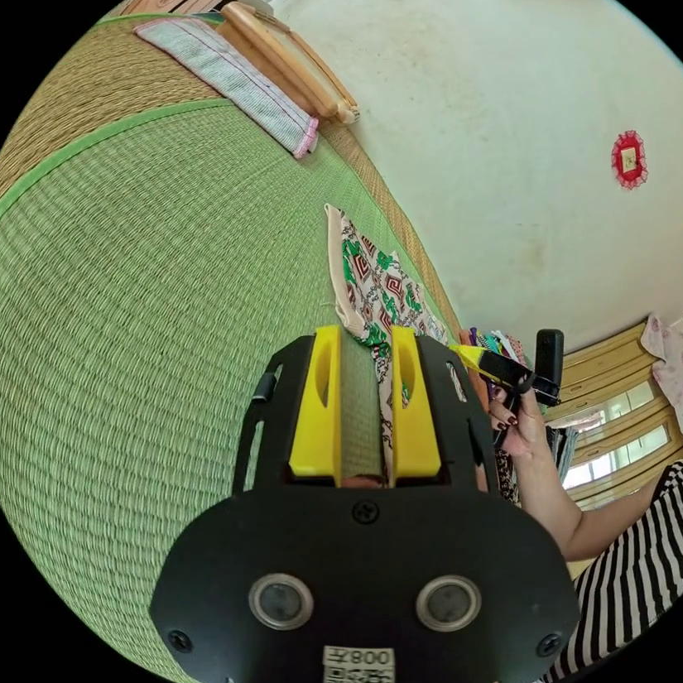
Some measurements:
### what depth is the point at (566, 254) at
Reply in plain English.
841 millimetres, roughly.

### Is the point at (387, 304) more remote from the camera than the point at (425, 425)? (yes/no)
yes

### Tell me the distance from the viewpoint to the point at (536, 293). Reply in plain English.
Looks like 1085 millimetres.

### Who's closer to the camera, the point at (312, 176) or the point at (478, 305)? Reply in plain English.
Going with the point at (312, 176).

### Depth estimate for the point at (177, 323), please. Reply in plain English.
The depth is 136 millimetres.

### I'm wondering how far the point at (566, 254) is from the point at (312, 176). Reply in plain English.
1389 millimetres

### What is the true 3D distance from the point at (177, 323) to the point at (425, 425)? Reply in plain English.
Looks like 157 millimetres.

